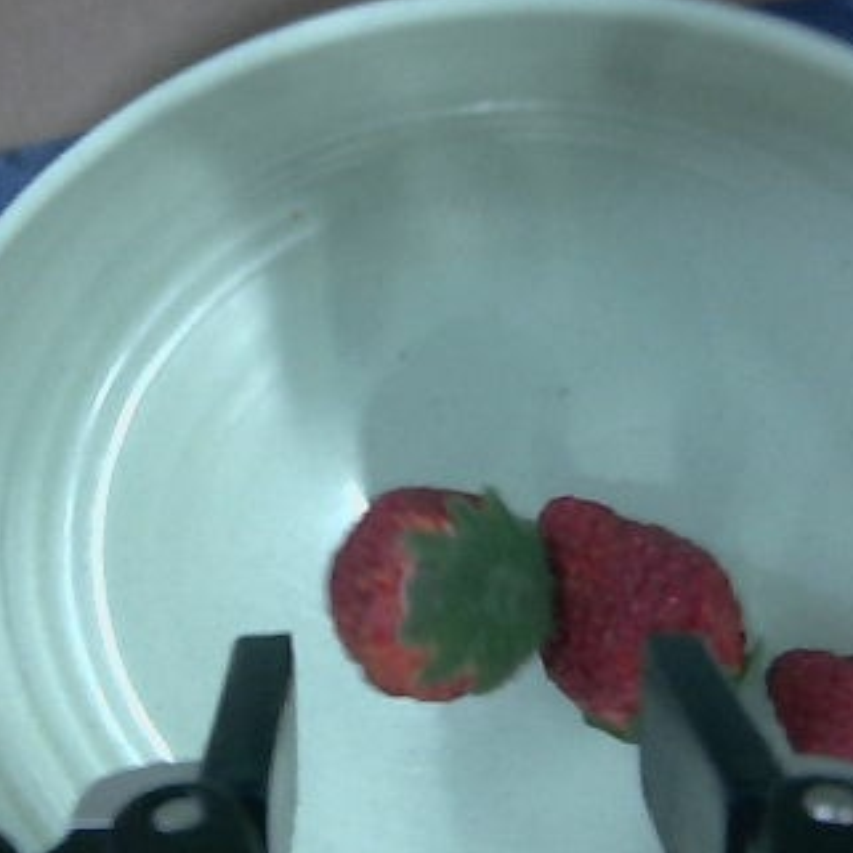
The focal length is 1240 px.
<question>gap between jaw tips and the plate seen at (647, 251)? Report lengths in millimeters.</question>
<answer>Approximately 69 mm.</answer>
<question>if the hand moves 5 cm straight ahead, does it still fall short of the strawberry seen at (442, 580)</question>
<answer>No.</answer>
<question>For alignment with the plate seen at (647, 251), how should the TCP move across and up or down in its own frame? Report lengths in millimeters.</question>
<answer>Right by 26 mm, up by 55 mm.</answer>
